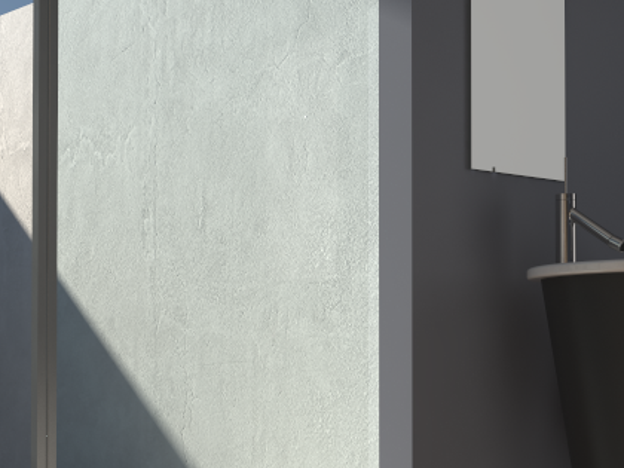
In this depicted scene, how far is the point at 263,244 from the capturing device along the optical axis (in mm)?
2795

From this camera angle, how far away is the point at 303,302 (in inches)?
113

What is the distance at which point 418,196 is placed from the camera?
9.73ft

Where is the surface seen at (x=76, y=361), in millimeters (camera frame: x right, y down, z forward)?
(-445, 241, 2450)

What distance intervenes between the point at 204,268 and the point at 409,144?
1.91ft

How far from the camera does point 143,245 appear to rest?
2.58m

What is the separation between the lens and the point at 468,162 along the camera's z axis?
3086 millimetres

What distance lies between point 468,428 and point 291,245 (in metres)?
0.61

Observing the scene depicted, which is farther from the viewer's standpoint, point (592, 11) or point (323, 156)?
point (592, 11)

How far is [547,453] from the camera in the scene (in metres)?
3.23

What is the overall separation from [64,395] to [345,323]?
756 millimetres

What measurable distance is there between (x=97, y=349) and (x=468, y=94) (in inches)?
44.2

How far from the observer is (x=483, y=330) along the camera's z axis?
3.09m

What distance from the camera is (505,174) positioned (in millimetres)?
3182

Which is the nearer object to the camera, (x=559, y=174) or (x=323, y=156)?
(x=323, y=156)

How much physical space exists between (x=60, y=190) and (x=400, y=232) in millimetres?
849

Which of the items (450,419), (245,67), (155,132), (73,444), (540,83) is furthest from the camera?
(540,83)

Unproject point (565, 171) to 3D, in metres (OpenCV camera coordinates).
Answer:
(0.58, -0.14, 3.15)

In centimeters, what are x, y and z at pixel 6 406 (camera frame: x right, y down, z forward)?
(-175, 99, 737)

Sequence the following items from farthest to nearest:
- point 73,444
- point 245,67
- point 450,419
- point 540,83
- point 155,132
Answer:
point 540,83, point 450,419, point 245,67, point 155,132, point 73,444

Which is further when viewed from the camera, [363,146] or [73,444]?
[363,146]

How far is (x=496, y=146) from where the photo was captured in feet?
10.3

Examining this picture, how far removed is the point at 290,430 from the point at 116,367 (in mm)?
477
